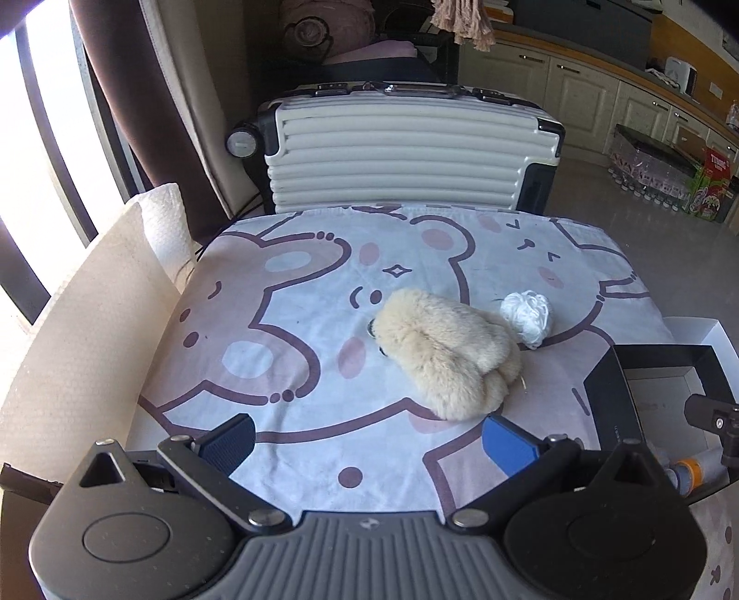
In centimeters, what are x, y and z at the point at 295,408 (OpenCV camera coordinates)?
(-7.3, 6.0, 33.8)

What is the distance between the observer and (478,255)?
46.8 centimetres

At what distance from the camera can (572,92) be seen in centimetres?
91.7

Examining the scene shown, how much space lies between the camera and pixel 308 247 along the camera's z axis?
0.481 m

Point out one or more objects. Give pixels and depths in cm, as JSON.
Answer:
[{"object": "beige plush paw", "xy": [446, 353], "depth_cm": 29.4}, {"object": "white yarn ball", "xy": [528, 316], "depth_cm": 34.9}]

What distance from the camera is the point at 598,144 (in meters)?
1.064

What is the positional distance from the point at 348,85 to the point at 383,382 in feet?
1.651

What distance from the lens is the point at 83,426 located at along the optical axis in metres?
0.279

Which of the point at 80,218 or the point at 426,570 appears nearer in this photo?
the point at 426,570

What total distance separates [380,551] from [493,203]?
0.586m

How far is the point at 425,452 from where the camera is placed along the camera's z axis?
0.307 m

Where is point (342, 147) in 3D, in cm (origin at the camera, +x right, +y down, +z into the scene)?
(-4.1, -28.8, 45.5)

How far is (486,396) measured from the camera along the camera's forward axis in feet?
0.981

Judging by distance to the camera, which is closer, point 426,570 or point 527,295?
point 426,570

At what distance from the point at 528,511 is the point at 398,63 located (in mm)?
725

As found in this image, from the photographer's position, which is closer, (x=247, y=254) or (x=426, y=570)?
(x=426, y=570)

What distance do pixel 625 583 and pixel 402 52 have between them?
0.770 meters

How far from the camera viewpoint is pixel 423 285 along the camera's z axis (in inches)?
16.79
